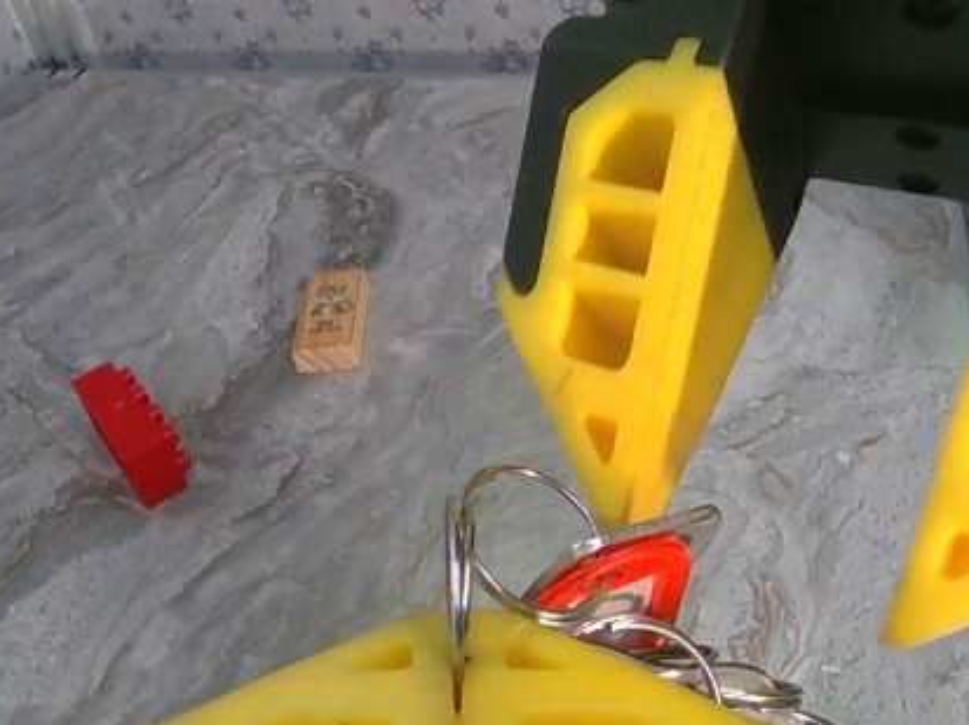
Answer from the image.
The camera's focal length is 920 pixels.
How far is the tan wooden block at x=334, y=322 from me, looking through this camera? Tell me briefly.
About 439 mm.
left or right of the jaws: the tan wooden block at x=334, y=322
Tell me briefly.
My answer: left.
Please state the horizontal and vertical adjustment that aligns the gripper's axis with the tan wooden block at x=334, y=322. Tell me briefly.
It's 55 mm left and 118 mm down.
